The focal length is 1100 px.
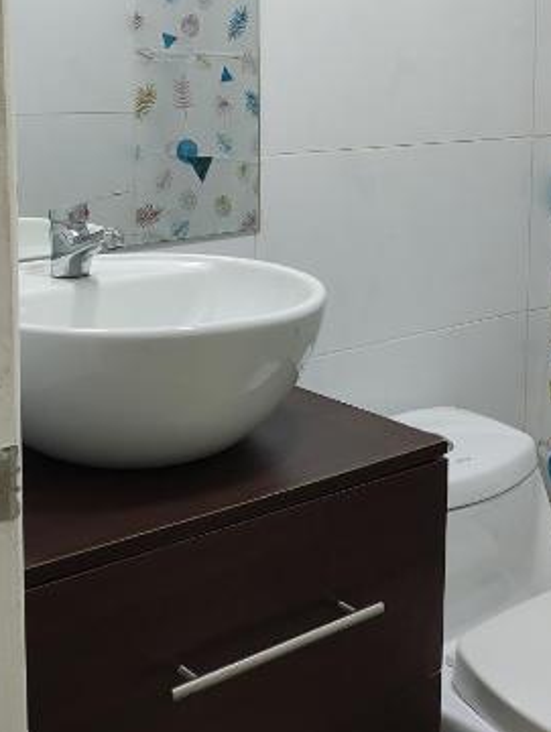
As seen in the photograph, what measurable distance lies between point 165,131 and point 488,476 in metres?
0.68

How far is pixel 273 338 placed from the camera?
3.52ft

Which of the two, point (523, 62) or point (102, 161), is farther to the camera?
point (523, 62)

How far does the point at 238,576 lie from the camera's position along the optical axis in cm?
109

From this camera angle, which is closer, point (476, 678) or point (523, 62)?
point (476, 678)

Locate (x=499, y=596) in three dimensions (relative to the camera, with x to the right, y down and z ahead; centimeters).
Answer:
(34, 34, 172)

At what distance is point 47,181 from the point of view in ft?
4.57

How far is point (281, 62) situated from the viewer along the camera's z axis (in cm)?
153

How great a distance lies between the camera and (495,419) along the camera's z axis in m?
1.93

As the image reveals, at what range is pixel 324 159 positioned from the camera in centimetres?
161

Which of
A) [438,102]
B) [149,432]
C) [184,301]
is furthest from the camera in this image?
[438,102]

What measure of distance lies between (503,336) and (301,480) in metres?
0.91

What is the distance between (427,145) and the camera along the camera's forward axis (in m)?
1.73

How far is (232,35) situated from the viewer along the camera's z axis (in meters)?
1.49

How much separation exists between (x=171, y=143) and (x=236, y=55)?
0.51 ft

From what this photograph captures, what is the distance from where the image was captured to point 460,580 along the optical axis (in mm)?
1651

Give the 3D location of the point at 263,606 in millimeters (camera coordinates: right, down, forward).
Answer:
(-12, 231, 1120)

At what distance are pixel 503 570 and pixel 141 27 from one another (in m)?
0.96

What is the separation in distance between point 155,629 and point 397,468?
1.04ft

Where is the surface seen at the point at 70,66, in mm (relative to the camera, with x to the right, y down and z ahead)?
(-264, -384, 1382)

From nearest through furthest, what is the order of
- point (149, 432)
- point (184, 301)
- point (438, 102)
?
point (149, 432) → point (184, 301) → point (438, 102)

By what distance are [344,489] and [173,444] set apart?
0.19 metres

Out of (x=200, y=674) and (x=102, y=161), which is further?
(x=102, y=161)
